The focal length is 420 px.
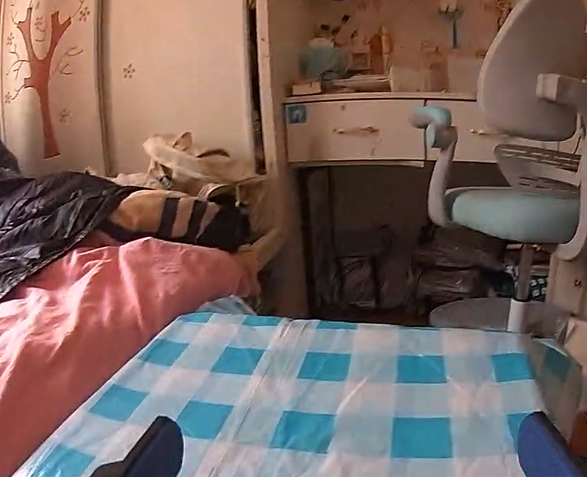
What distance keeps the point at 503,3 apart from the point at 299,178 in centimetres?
113.1

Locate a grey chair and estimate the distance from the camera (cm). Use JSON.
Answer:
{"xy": [546, 135], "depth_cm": 62.5}

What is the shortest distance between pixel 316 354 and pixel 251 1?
1095 mm

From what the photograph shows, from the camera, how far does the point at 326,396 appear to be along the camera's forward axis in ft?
1.329

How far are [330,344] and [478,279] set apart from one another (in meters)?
1.121

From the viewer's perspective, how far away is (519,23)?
56.4cm

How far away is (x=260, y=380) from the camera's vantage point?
44.6cm

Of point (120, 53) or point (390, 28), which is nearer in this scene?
point (120, 53)

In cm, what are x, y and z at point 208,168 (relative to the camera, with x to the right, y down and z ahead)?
(-22.6, -18.9, 108.2)

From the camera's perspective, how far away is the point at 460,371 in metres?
0.414

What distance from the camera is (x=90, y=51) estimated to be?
1279 millimetres

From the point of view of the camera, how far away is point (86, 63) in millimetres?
1297

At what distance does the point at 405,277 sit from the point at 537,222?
85.4 cm

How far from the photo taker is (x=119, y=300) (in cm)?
62.3

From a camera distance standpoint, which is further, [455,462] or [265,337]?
[265,337]

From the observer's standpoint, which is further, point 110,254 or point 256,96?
point 256,96

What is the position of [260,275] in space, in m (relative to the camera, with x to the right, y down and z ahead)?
(-0.099, 0.106, 1.222)

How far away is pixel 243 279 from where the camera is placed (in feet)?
2.774
